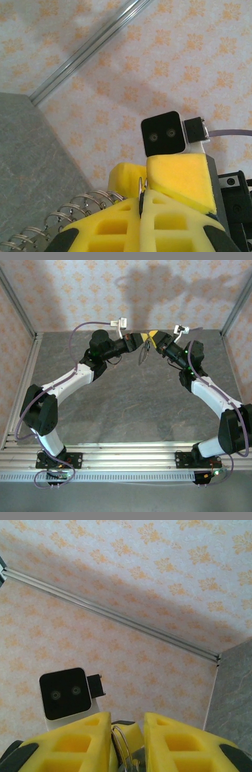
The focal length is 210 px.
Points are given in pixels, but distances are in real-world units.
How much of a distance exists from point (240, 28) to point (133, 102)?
0.37 m

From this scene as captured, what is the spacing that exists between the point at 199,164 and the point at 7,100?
0.65 meters

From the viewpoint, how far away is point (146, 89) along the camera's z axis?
64.2 centimetres

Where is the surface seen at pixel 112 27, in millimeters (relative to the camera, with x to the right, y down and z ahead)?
(-42, -303, 637)

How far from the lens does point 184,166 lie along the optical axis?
4.11 inches

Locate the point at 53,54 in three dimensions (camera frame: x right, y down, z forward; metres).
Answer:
(-0.213, -0.210, 0.622)

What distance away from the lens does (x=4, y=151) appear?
1.638 ft

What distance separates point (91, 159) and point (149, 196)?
0.65 meters

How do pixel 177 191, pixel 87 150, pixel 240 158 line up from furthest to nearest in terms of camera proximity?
1. pixel 87 150
2. pixel 240 158
3. pixel 177 191

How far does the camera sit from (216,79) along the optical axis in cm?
58.0

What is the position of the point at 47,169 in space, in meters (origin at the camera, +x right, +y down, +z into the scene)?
(-0.214, 0.119, 0.572)

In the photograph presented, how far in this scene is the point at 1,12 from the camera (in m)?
0.42

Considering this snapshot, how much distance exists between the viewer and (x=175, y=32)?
60.4cm

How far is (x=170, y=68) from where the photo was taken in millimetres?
616

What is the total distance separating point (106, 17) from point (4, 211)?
1.828 ft

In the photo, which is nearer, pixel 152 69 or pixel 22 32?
pixel 22 32

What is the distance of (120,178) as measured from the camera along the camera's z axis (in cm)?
10.8

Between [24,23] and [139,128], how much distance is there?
40.2cm

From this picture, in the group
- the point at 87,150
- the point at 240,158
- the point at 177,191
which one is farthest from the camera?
the point at 87,150

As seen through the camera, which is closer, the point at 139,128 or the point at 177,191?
the point at 177,191

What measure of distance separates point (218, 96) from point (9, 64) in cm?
57.3

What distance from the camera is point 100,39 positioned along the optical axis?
0.65 metres

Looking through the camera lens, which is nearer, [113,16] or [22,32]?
[22,32]
